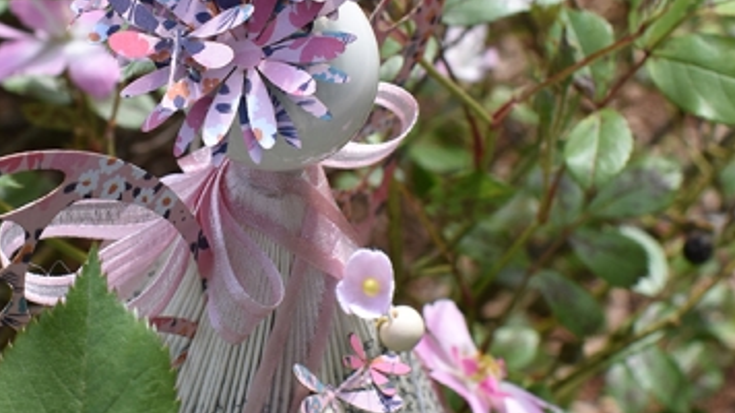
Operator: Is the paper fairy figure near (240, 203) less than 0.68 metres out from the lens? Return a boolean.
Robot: true
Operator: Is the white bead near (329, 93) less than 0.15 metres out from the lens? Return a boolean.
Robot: false
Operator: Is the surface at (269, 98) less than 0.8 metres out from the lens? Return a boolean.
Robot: true
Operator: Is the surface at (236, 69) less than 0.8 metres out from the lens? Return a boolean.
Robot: true
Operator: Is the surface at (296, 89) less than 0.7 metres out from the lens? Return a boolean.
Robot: true
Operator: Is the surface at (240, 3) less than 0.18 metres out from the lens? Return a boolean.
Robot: false
